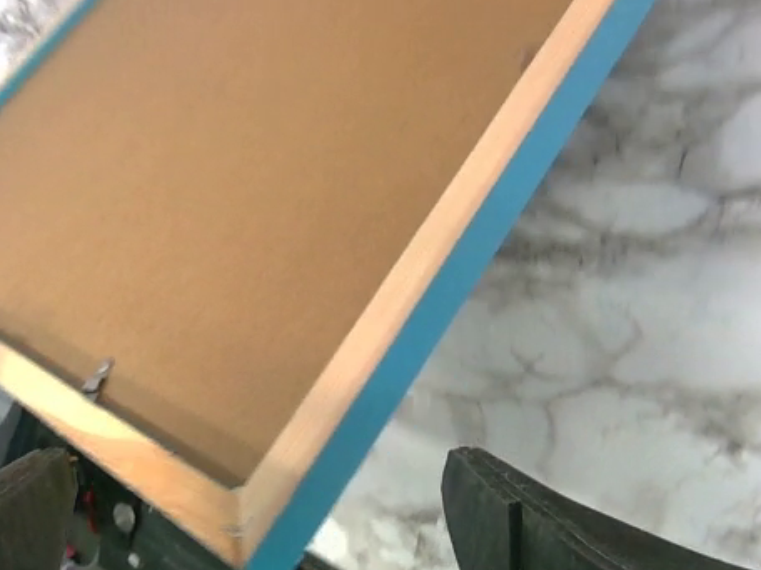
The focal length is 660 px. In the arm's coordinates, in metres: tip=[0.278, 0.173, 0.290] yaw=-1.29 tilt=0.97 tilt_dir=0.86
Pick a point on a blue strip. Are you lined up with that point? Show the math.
Blue strip: pixel (277, 554)
Spot straight below the gripper: (345, 435)
Error right in the picture: about -0.016 m
Error up in the picture: about -0.033 m
Picture right, in the arm's axes = (cos(yaw), sin(yaw)) = (cos(-1.29), sin(-1.29)) = (0.277, -0.961)
Picture up, in the arm's axes = (-sin(yaw), cos(yaw)) = (0.961, 0.277)
Move = error right * picture right + error up * picture up = -0.016 * (0.277, -0.961) + (-0.033) * (0.961, 0.277) = (-0.036, 0.006) m
Target = tip + move = (0.278, 0.173) + (-0.036, 0.006) = (0.242, 0.179) m
Length of the move = sqrt((-0.036)^2 + 0.006^2) = 0.036 m
Lined up (within 0.02 m)? 0.036 >= 0.02, so no
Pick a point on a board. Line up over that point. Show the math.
Board: pixel (241, 187)
Spot straight below the gripper: (345, 435)
Error right in the picture: about -0.093 m
Error up in the picture: about 0.084 m
Picture right, in the arm's axes = (cos(yaw), sin(yaw)) = (cos(-1.29), sin(-1.29)) = (0.277, -0.961)
Picture up, in the arm's axes = (-sin(yaw), cos(yaw)) = (0.961, 0.277)
Move = error right * picture right + error up * picture up = -0.093 * (0.277, -0.961) + 0.084 * (0.961, 0.277) = (0.055, 0.113) m
Target = tip + move = (0.278, 0.173) + (0.055, 0.113) = (0.333, 0.286) m
Length of the move = sqrt(0.055^2 + 0.113^2) = 0.126 m
Lined up before the move (within 0.02 m)? 0.126 >= 0.02, so no
